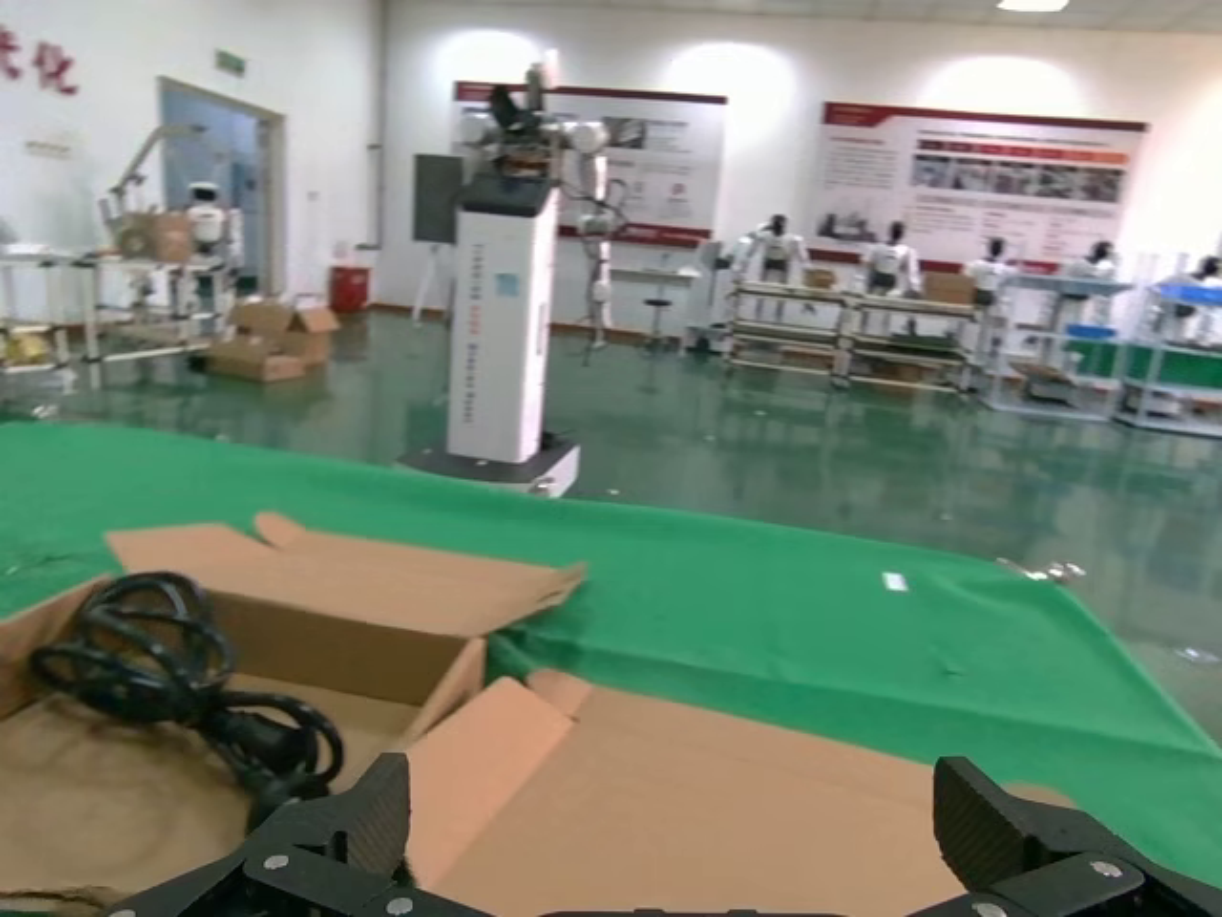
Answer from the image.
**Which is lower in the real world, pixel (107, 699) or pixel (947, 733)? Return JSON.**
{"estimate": "pixel (947, 733)"}

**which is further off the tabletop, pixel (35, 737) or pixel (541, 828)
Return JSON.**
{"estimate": "pixel (541, 828)"}

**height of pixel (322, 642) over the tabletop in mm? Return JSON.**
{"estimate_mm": 29}

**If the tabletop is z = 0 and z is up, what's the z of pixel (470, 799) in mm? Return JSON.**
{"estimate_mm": 34}

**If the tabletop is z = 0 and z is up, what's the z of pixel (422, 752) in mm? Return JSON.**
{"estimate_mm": 53}

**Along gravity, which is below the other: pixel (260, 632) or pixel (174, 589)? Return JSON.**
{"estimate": "pixel (260, 632)"}

